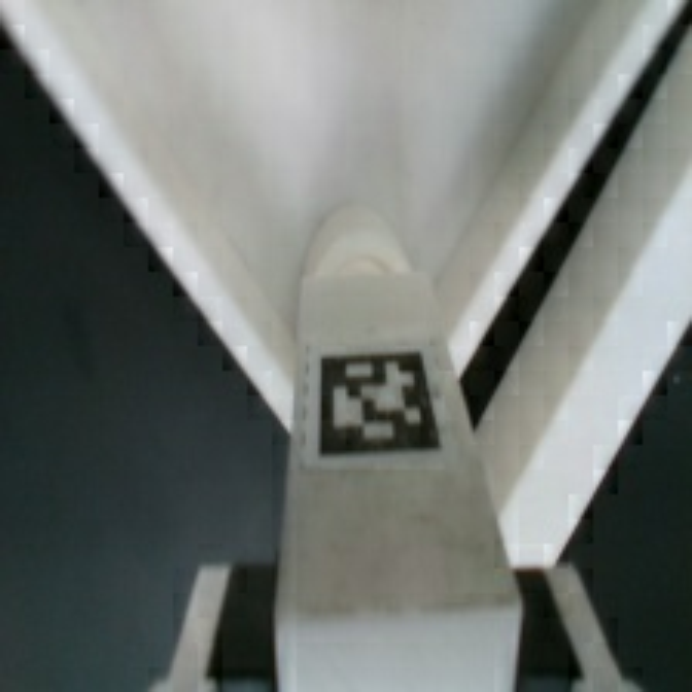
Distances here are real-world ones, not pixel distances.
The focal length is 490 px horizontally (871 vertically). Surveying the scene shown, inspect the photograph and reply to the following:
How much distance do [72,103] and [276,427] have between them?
0.084 metres

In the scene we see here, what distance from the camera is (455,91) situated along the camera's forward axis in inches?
6.21

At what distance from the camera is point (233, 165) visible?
156mm

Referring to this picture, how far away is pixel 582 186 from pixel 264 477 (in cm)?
12.5

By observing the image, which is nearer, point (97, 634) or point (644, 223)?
point (644, 223)

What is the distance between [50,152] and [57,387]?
0.044 m

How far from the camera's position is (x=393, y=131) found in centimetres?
15.8

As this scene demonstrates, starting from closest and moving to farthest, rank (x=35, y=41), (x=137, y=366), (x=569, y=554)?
(x=35, y=41) → (x=137, y=366) → (x=569, y=554)

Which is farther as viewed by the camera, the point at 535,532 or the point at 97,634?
the point at 97,634

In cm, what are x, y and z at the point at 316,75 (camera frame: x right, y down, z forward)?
(-1.1, -4.7, 15.3)

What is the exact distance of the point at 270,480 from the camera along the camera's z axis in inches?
6.92

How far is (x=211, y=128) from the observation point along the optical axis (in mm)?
154

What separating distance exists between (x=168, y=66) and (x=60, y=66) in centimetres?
2.9

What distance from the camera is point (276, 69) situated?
0.497 ft

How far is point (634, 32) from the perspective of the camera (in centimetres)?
14.1

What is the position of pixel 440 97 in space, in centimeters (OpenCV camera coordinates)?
(2.9, -4.4, 15.8)

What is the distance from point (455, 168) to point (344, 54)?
0.042 metres

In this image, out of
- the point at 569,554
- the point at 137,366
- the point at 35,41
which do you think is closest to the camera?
the point at 35,41

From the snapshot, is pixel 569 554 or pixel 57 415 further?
pixel 569 554

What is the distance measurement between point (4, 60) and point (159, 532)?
0.320 feet

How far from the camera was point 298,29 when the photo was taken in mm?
150

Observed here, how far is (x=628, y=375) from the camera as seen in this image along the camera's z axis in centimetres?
14.9

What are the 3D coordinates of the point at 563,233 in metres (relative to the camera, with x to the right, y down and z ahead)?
(0.074, -0.021, 0.170)
